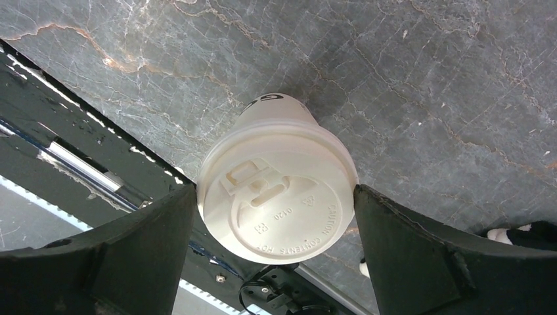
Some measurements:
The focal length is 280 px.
[request] How far is the grey table located at column 427, row 78 away from the takeout coffee located at column 276, row 197? (Unit: m) Tell me briefly.
[reply] Just about 0.179 m.
[request] How far is the surface at column 260, row 148 away from the surface at column 353, row 98? (Unit: m) Tell me briefly.
[reply] Just about 0.141 m.
[request] How far is the surface at column 237, row 170 away from the surface at column 337, row 182? (Unit: m) Tell me briefly.
[reply] Just about 0.050 m.
[request] How far is the surface at column 248, row 97 away from the surface at column 494, row 29? (Unit: m) Tell me briefly.
[reply] Just about 0.199 m.
[request] So how far away from us is the grey table located at column 427, row 78 in this picture? (Unit: m) Tell me briefly.
[reply] About 0.234 m from the camera.
[request] Estimate the distance from the camera to the takeout coffee located at column 276, row 197. (Unit: m) Answer in a sentence.
[reply] It's roughly 0.140 m from the lens.
